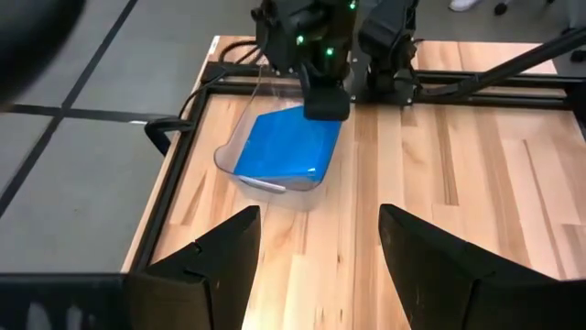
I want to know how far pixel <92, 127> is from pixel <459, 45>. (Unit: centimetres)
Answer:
roughly 202.8 cm
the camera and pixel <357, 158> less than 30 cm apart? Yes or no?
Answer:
no
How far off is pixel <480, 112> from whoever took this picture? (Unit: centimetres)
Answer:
roughly 57.7 cm
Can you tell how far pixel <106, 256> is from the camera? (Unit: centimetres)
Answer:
roughly 141.9 cm
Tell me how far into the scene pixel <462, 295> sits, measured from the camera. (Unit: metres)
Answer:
roughly 0.062 m
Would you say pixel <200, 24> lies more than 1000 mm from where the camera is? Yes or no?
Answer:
yes
